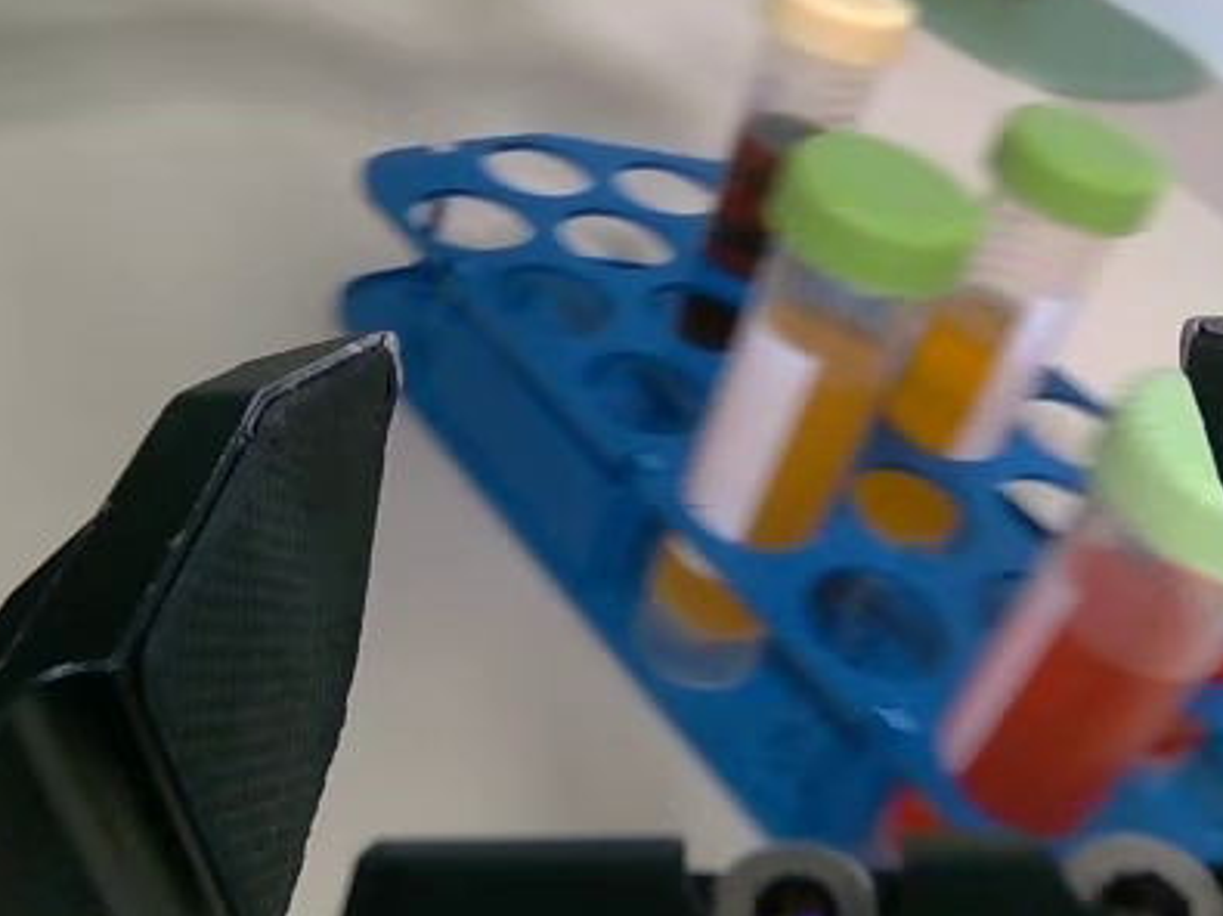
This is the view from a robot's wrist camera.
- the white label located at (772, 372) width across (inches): 0.6
